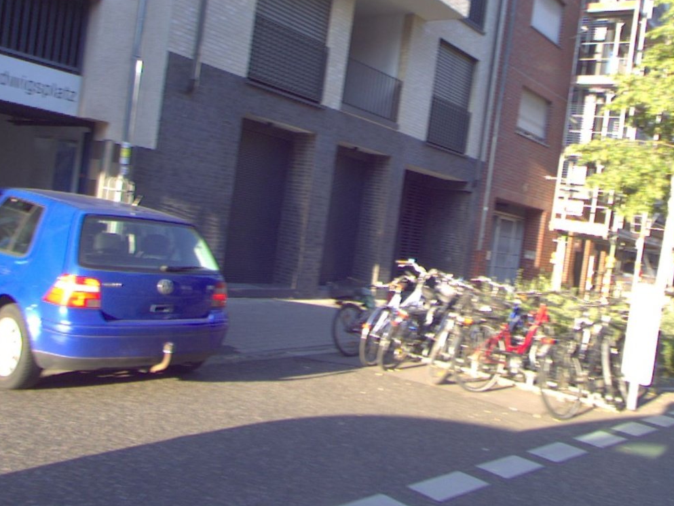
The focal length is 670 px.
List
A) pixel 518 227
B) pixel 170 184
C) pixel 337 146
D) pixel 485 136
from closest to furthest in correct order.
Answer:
pixel 170 184, pixel 337 146, pixel 485 136, pixel 518 227

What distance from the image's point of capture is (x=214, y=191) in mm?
10414

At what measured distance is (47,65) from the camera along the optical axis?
337 inches

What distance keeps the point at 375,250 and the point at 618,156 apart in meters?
5.17

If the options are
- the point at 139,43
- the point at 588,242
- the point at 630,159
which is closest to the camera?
the point at 139,43

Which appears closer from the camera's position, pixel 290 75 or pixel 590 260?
pixel 290 75

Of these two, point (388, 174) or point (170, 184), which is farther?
point (388, 174)

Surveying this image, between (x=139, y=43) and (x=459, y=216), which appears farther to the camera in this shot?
(x=459, y=216)

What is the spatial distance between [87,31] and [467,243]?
33.4 ft

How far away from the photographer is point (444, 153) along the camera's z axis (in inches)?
593

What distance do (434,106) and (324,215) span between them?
13.8 feet

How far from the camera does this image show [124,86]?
9116 millimetres

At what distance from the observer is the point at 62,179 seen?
33.8ft

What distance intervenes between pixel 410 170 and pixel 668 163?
18.5ft

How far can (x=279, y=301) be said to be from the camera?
38.1ft

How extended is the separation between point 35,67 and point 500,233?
13444 mm

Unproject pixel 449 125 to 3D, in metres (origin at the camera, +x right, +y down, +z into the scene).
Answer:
(2.60, -2.81, 15.18)

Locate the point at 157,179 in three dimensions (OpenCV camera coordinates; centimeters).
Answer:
(-252, -100, 967)

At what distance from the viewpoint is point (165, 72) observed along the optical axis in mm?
9523

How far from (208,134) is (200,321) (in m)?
5.21

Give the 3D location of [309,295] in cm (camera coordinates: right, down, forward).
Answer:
(-47, 74, 1232)

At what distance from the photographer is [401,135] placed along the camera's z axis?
13.8 metres

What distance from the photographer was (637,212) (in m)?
10.2
